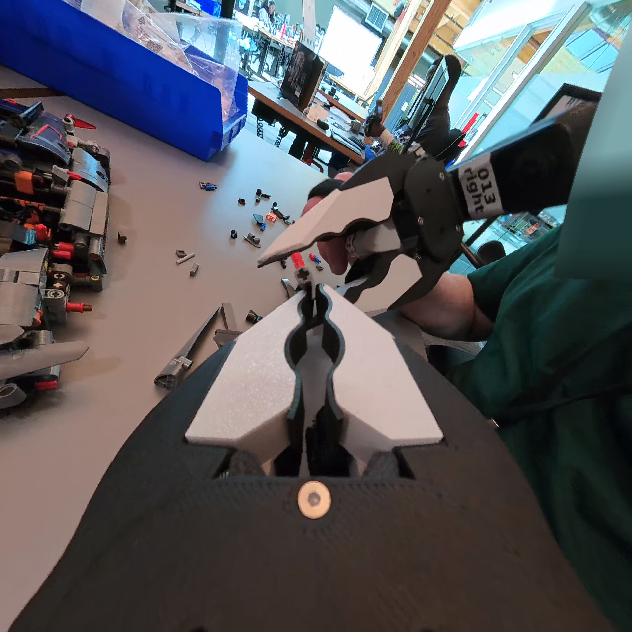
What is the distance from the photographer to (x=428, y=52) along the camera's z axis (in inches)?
185.05

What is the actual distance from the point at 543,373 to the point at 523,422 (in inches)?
1.93

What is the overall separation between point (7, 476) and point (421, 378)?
7.50 inches

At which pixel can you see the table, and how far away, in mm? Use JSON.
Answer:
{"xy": [154, 273], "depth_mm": 239}

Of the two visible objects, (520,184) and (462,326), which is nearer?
(520,184)

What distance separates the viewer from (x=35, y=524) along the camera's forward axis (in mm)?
119

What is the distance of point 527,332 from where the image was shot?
0.910 feet

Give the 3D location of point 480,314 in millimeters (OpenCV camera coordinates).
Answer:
(237, -3, 382)

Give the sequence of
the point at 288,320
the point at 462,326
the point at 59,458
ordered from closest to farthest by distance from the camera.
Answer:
the point at 288,320 → the point at 59,458 → the point at 462,326

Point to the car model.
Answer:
(51,239)

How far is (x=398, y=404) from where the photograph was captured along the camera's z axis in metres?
0.072

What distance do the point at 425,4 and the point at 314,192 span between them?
23.484 ft

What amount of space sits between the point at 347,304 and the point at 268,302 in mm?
180

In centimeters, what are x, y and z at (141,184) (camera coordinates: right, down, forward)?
(-20.8, -15.6, 31.6)

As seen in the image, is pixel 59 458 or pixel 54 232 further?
pixel 54 232

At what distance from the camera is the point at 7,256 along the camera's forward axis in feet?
0.464

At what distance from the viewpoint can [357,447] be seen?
7.0 cm

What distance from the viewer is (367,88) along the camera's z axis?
4858mm

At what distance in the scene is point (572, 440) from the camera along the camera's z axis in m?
0.205
